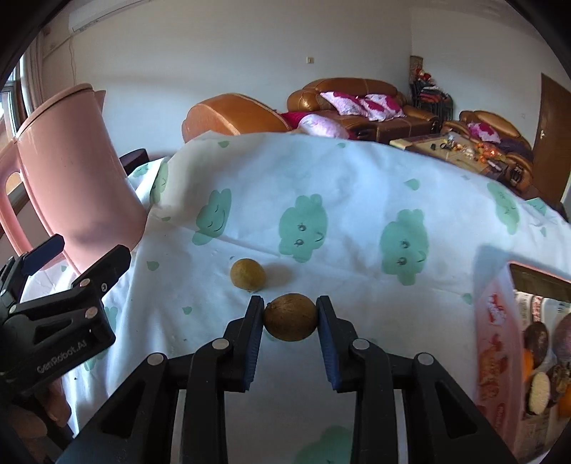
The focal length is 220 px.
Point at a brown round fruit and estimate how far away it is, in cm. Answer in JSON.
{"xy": [290, 318], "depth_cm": 10.2}
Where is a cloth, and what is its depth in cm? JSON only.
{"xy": [403, 237], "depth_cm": 16.9}
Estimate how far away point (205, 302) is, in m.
0.160
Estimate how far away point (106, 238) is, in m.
0.187
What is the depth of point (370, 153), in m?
0.191
